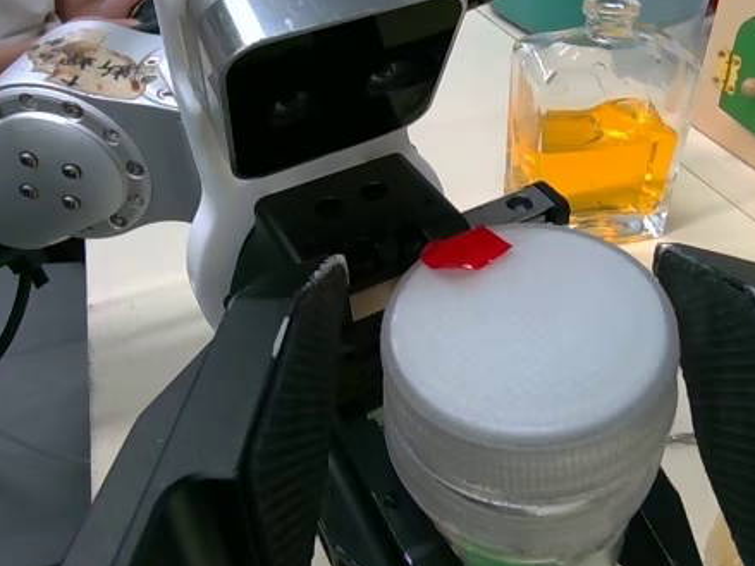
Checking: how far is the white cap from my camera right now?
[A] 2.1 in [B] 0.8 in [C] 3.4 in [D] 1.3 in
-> [C]
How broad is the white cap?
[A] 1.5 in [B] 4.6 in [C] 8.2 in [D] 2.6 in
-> [A]
